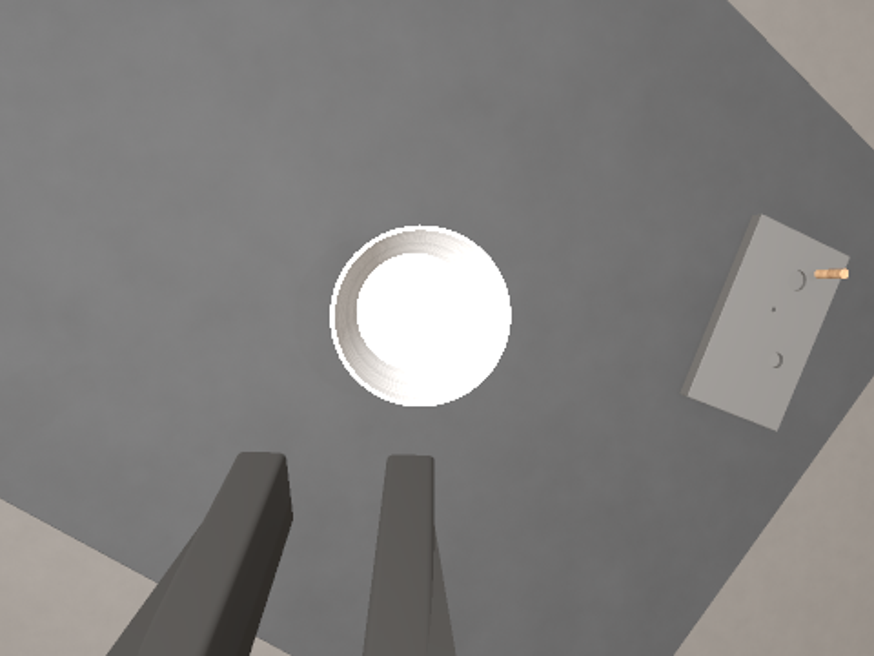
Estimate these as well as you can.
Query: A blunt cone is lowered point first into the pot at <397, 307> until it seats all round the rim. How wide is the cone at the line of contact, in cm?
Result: ~12 cm
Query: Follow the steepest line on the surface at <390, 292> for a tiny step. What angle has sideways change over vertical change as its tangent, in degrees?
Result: ~90 deg
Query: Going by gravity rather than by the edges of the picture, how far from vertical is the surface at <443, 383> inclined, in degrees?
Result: ~15 deg
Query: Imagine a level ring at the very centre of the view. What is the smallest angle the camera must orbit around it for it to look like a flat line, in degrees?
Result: ~80 deg
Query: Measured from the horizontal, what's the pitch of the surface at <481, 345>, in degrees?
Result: ~75 deg
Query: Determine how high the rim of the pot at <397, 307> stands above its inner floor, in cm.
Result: ~5 cm
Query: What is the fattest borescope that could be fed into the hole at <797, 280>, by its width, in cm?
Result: ~2 cm
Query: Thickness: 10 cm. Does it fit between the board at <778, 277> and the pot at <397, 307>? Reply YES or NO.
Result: YES
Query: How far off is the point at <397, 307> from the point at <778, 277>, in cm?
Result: ~33 cm
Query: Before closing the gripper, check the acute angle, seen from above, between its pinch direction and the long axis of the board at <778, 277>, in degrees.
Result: ~71 deg
